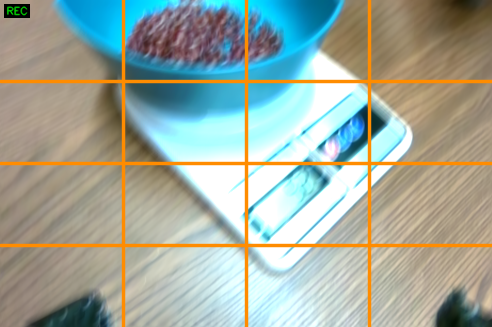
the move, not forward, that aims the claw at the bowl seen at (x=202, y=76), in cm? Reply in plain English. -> The move is 3.6 cm left and 4.9 cm up.
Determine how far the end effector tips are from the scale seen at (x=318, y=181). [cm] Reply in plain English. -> The scale seen at (x=318, y=181) is 15.3 cm away.
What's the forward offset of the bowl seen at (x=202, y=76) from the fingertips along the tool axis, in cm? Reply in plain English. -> Approx. 10.5 cm.
